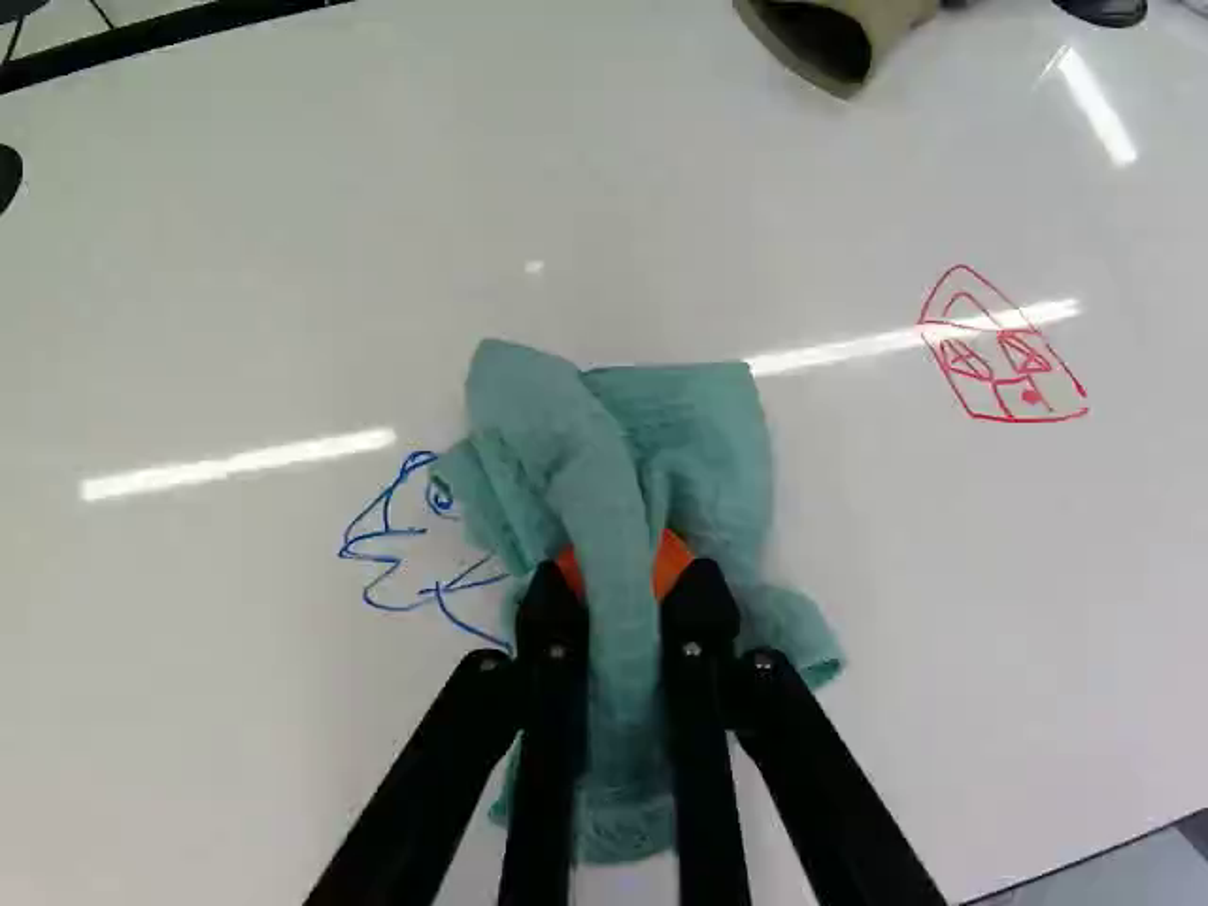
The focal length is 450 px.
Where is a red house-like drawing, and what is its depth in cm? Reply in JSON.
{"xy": [1005, 365], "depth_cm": 24.0}
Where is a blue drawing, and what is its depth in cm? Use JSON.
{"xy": [408, 548], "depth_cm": 21.6}
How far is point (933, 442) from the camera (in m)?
0.229
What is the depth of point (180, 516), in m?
0.221
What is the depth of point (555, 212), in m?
0.265
